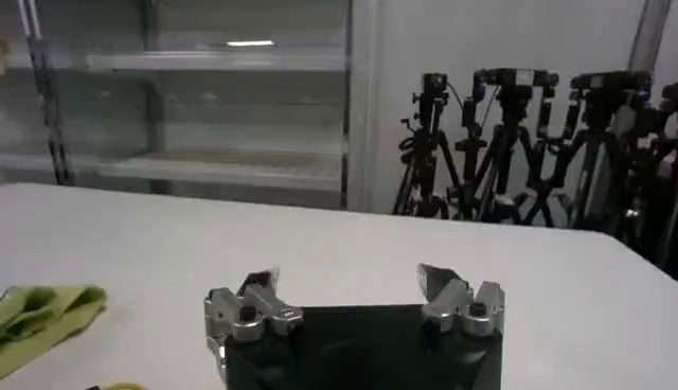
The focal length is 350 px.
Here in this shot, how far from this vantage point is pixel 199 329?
0.322 m

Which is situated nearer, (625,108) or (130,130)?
(625,108)

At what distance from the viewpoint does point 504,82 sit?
1.097m

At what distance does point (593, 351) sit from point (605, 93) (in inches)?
41.68

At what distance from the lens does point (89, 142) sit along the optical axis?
4.015 feet

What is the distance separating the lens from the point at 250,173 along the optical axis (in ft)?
3.837

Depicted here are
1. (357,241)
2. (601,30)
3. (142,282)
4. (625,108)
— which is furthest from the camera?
(601,30)

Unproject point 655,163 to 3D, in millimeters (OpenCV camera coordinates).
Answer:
(984, -120, 1095)

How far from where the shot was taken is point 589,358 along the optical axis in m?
0.296

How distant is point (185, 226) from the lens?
22.11 inches

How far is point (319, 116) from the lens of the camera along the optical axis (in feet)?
4.652

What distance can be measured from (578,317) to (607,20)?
1515 mm

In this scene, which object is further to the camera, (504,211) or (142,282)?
(504,211)

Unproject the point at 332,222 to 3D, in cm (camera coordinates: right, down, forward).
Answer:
(-1.9, 3.4, 59.1)

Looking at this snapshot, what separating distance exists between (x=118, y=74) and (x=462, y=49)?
1.364 meters

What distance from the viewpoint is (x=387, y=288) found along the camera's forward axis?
0.397m

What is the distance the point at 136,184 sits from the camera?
1476 millimetres

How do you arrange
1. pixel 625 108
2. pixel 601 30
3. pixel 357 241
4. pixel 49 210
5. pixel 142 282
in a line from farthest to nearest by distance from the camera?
1. pixel 601 30
2. pixel 625 108
3. pixel 49 210
4. pixel 357 241
5. pixel 142 282

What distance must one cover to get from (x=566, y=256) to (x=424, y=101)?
0.747 metres

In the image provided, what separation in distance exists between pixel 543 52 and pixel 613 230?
31.12 inches

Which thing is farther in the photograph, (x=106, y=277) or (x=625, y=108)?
(x=625, y=108)

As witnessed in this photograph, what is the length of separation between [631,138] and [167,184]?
173.6 centimetres

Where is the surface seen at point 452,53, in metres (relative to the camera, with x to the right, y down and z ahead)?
(0.456, -0.616, 1.453)
